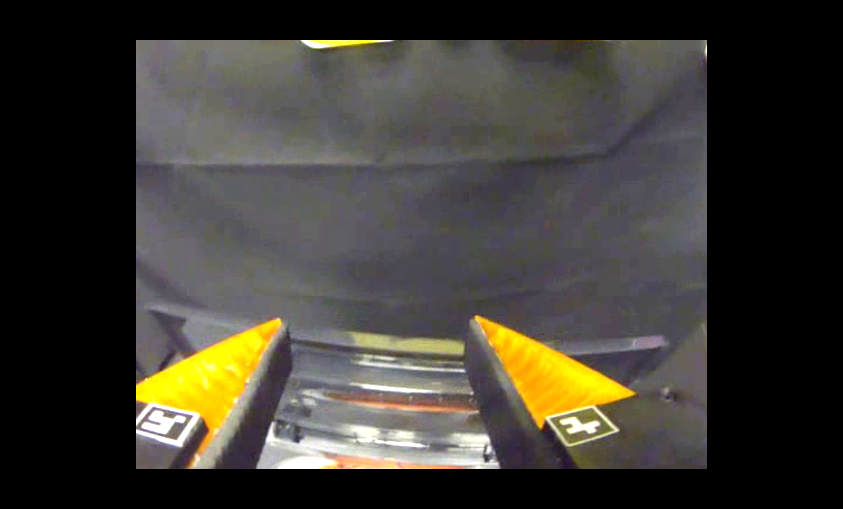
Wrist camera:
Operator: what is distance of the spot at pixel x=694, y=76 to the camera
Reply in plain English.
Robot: Estimated at 0.360 m.
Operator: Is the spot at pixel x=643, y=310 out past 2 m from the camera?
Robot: No
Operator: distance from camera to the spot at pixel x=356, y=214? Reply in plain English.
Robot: Its depth is about 0.518 m.
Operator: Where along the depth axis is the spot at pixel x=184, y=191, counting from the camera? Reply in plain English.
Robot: About 0.485 m from the camera.
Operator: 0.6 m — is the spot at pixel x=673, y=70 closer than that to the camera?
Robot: Yes
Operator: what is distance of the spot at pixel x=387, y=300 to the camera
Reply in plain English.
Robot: The spot at pixel x=387, y=300 sits about 0.669 m away.
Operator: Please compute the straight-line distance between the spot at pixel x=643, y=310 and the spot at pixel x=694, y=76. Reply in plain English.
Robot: The distance is about 0.571 m.
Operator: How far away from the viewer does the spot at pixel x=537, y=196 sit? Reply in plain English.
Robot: I'd say 0.502 m.
